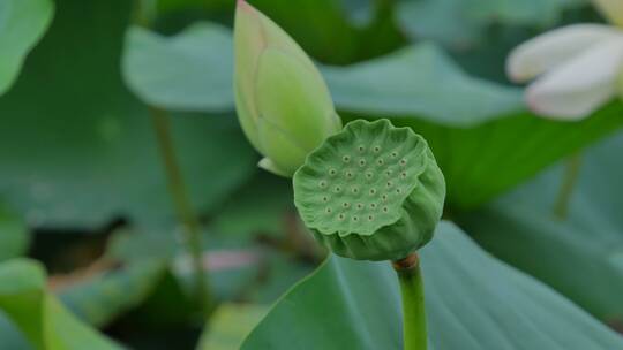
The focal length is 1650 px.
Would the green seed pod at pixel [370, 191] go between two walls 200 mm apart?
Options: No | Yes
-> Yes
The green seed pod at pixel [370, 191] is how far from the camera?
Options: 1831 mm | 899 mm | 3730 mm | 7598 mm
-> 899 mm
